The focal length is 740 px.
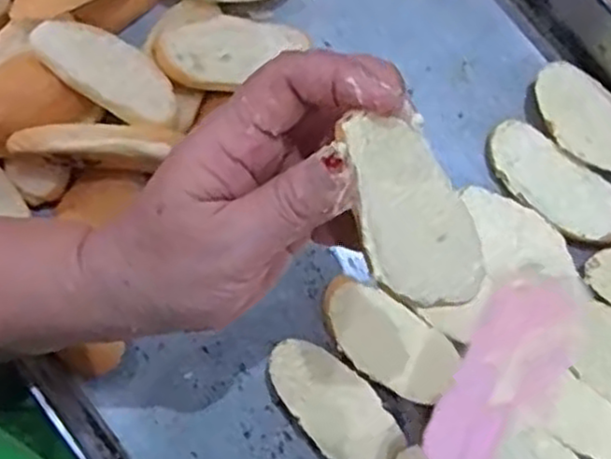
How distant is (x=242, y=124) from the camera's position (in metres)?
0.252

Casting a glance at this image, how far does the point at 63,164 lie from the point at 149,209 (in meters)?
0.184

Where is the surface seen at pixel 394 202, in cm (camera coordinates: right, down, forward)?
(3.1, -1.0, 26.0)

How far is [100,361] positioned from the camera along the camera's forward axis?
0.408 m

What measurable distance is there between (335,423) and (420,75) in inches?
8.47

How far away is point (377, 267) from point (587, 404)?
21.4 centimetres

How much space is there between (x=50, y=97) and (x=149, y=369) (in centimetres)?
15.9

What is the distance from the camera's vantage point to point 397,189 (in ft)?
0.856

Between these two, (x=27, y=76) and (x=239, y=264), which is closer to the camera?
(x=239, y=264)

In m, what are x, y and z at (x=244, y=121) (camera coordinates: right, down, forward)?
(-0.021, -0.037, 0.252)

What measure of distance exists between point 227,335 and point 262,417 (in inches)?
1.97

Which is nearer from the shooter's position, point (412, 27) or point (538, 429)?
point (538, 429)

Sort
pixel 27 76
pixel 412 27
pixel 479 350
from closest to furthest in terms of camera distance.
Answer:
pixel 479 350, pixel 27 76, pixel 412 27

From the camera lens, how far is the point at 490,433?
0.297 meters

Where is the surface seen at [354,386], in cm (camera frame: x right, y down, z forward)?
(2.6, 8.4, 39.7)

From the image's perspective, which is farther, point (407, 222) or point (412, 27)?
point (412, 27)

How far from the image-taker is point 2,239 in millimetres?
284

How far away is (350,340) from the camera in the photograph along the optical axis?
1.331ft

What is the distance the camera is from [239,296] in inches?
10.39

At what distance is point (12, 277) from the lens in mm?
276

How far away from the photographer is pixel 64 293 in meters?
0.273

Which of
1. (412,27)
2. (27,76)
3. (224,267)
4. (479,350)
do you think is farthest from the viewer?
(412,27)
